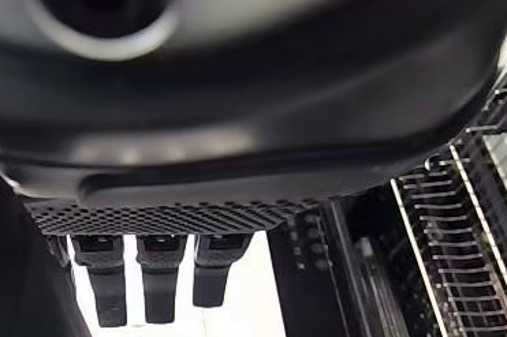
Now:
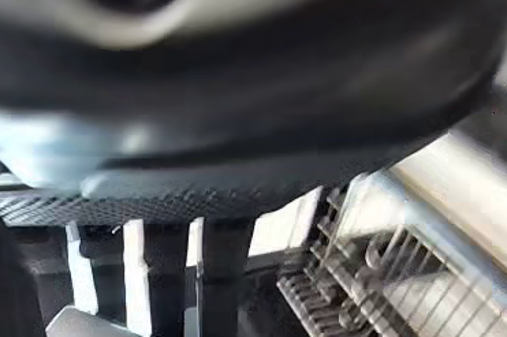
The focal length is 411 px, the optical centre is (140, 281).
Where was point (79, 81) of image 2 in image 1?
moved
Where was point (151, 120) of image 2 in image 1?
moved
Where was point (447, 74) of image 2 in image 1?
on the gripper
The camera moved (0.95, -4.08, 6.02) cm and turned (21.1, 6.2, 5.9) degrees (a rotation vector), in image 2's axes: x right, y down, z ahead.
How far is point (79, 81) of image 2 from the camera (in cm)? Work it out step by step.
Match in image 1: it moved, so can't triangulate
Depth ≈ 4.9 cm
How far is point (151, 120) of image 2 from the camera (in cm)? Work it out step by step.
Match in image 1: it moved, so can't triangulate
Depth ≈ 5.3 cm
